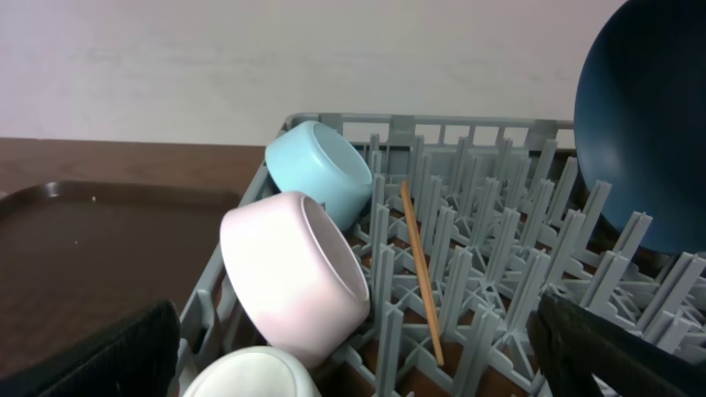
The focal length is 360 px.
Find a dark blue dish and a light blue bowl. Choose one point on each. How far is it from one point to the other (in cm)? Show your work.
Dark blue dish: at (651, 122), depth ≈ 31.6 cm
Light blue bowl: at (321, 165), depth ≈ 32.0 cm
Difference across the image ≈ 29.6 cm
Depth difference = 32.0 - 31.6 = 0.4 cm
Total distance = sqrt(difference across the image^2 + depth difference^2) = sqrt(29.6^2 + 0.4^2) = 29.6 cm
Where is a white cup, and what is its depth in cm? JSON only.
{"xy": [248, 376], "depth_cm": 15.8}
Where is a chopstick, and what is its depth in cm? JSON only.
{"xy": [421, 277], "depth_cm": 31.7}
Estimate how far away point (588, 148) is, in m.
0.360
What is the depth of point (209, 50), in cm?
55.4
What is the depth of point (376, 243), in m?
0.295
